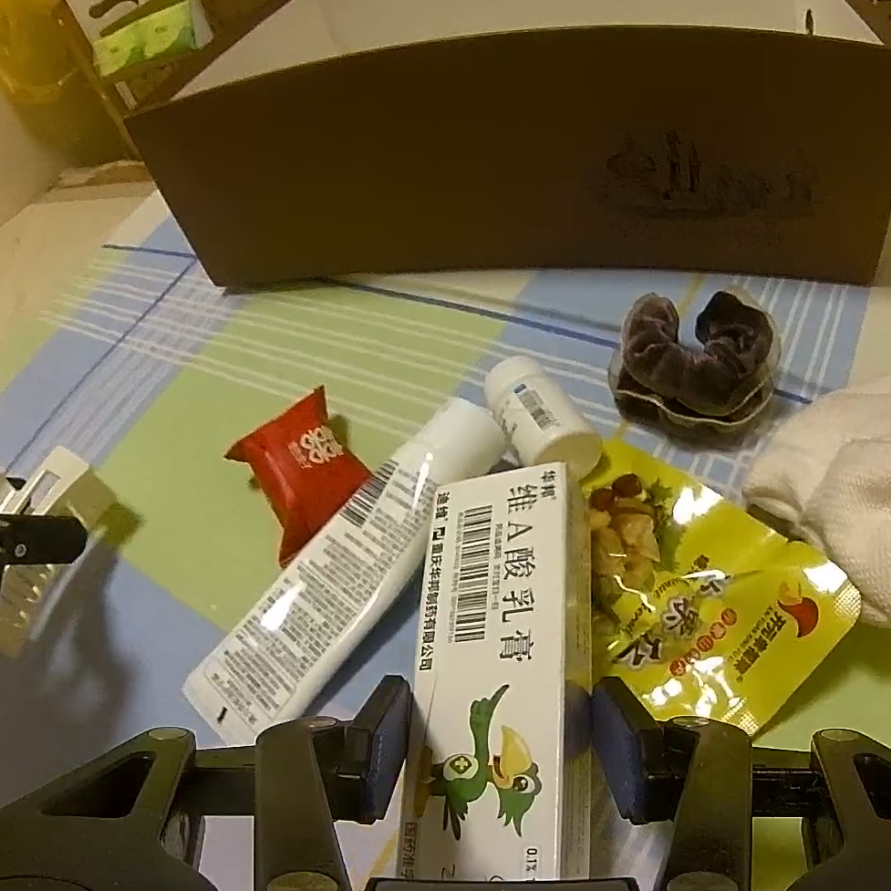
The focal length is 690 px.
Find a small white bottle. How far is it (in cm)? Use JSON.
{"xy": [540, 419], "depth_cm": 22.1}
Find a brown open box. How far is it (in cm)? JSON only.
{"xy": [531, 172], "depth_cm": 25.1}
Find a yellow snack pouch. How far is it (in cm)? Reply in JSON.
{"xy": [704, 592], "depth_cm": 18.9}
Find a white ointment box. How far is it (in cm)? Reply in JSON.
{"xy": [499, 628], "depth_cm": 14.0}
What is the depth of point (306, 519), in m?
0.230
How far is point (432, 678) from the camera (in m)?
0.140
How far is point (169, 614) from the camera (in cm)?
23.4
